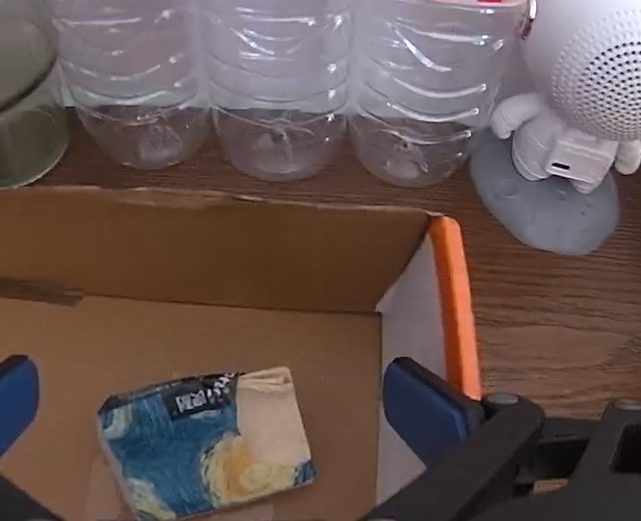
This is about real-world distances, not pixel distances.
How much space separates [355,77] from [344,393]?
12.1cm

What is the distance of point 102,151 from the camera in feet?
0.900

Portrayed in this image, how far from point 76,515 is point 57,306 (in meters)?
0.088

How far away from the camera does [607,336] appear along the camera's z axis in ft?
0.794

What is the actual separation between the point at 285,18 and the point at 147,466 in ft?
0.521

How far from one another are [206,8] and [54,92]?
0.096 meters

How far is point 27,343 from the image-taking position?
0.713 feet

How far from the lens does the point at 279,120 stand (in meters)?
0.242

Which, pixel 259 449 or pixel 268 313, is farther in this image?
pixel 268 313

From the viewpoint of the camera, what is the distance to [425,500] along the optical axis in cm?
6.8

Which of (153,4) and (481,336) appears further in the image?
(481,336)

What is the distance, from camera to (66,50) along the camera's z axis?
206 mm

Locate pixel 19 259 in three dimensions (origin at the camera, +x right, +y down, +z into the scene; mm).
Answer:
(-118, 1, 211)

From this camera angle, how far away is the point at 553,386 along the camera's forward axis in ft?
0.751

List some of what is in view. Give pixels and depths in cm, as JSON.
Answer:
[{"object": "small pouch", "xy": [207, 442], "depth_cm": 18.2}, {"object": "white astronaut-shaped speaker", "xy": [598, 60], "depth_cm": 18.5}, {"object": "open cardboard box", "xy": [132, 241], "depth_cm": 20.0}, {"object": "brown wooden worktop", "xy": [598, 288], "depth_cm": 25.4}]

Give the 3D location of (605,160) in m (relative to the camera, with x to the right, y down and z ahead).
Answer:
(0.131, -0.043, 0.242)

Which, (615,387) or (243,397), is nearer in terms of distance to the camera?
(243,397)

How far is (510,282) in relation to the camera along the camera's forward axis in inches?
9.97
